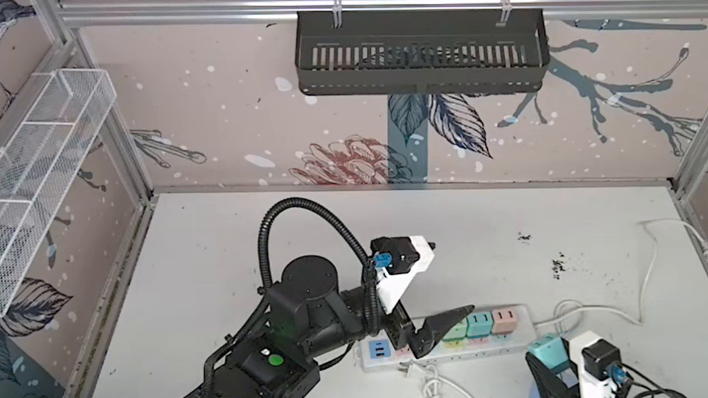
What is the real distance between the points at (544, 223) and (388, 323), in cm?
61.8
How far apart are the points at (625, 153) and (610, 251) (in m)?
0.249
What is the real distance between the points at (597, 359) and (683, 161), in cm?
81.8
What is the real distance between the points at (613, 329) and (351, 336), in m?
0.579
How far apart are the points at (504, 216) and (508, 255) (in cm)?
11.5
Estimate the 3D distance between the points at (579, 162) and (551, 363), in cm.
65.1
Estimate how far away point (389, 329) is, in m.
0.669
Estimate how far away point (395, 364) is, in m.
0.940
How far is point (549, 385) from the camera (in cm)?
66.0
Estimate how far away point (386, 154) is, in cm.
123.2
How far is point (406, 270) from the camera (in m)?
0.593
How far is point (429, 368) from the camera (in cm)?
94.0
